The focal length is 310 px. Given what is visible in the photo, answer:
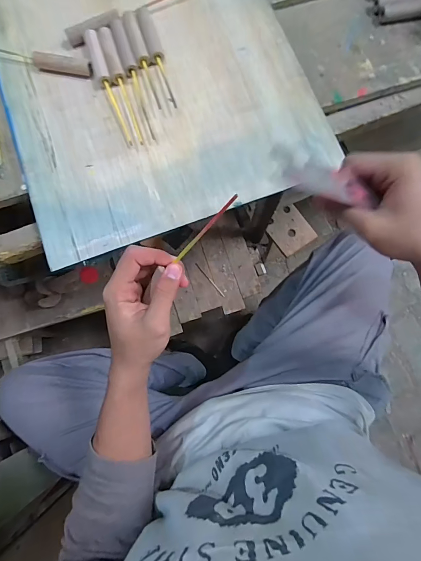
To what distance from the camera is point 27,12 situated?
1.526 feet

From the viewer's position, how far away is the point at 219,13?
450 millimetres

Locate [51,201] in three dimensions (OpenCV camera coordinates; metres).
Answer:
(-0.205, -0.101, 0.404)

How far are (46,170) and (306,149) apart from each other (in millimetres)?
343

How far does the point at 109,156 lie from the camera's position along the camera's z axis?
0.41 meters

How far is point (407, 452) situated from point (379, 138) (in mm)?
944

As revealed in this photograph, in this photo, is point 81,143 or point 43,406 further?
point 43,406

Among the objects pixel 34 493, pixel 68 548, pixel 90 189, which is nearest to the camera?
pixel 68 548

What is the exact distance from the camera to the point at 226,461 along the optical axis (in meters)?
0.32

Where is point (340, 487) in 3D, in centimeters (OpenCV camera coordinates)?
(9.5, 15.0, 22.9)

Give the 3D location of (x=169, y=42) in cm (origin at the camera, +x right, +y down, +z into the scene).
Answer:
(-5.9, -33.7, 44.4)

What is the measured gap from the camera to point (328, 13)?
1.537ft

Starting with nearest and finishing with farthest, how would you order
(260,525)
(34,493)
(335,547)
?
(335,547) → (260,525) → (34,493)

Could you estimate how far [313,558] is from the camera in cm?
18.1

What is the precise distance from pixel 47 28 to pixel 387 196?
1.721 ft

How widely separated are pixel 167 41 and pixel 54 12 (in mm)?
181

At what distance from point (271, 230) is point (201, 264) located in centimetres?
18.3

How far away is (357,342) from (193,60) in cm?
49.0

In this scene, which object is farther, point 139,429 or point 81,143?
point 81,143

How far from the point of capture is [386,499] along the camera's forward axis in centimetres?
21.2

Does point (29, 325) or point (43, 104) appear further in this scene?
point (29, 325)

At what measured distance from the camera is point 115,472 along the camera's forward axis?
1.014 feet

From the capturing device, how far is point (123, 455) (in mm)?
310
